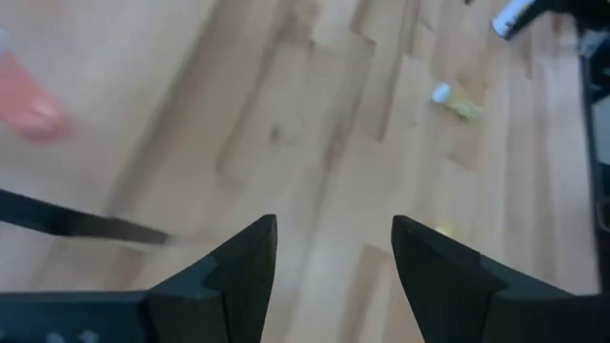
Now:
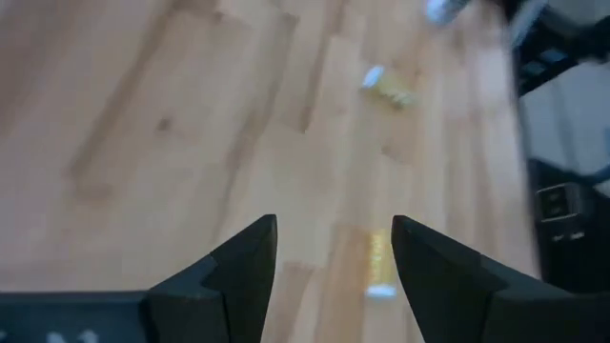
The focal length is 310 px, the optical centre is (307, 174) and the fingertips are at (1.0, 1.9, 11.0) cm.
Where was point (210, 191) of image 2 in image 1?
[308, 187]
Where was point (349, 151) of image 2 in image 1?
[418, 156]
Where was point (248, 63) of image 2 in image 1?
[335, 83]
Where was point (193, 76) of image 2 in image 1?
[294, 95]
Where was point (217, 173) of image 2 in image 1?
[314, 174]
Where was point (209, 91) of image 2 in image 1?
[306, 107]
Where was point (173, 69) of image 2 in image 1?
[280, 89]
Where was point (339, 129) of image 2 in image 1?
[411, 137]
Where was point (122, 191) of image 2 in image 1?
[248, 184]
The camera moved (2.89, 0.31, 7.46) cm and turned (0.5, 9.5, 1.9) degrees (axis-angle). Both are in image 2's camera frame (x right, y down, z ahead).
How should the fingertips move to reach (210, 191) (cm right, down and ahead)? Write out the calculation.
Same point in image 1: (308, 187)
Lens distortion: small
With the camera's turn undone = (308, 187) rotated by (-0.5, -9.5, -1.9) degrees = (257, 191)
Disparity in x = 257 − 210 = 47 px
Pixels from centre = 257 − 307 = -50 px
Depth = (focal length × move right − pixels from centre × move ahead) ÷ disparity = (310 × 2.89 − (-50) × 7.46) ÷ 47 = (895.9 − (-373)) ÷ 47 = 1268.9 ÷ 47 = 27.0 cm
Right of the camera = (x − centre x) × depth ÷ focal length = (210 − 307) × 27.0 ÷ 310 = -8.4 cm
Down from the camera = (y − centre y) × depth ÷ focal length = (191 − 174) × 27.0 ÷ 310 = 1.5 cm
From the fingertips = (right, down, depth) − fingertips = (-8.4, 1.5, 27.0) − (1.0, 1.9, 11.0) = (-9.4, -0.4, 16.0) cm
Is that point where the fingertips would close? no
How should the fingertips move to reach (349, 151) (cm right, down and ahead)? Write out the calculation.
Same point in image 1: (418, 156)
Lens distortion: small, but there's too little parallax to triangulate reliably
Depth by eye ≈ 33.2 cm
Right of the camera = (x − centre x) × depth ÷ focal length = (349 − 307) × 33.2 ÷ 310 = 4.5 cm
Down from the camera = (y − centre y) × depth ÷ focal length = (151 − 174) × 33.2 ÷ 310 = -2.5 cm
From the fingertips = (right, down, depth) − fingertips = (4.5, -2.5, 33.2) − (1.0, 1.9, 11.0) = (3.5, -4.4, 22.2) cm
Is that point where the fingertips would close? no
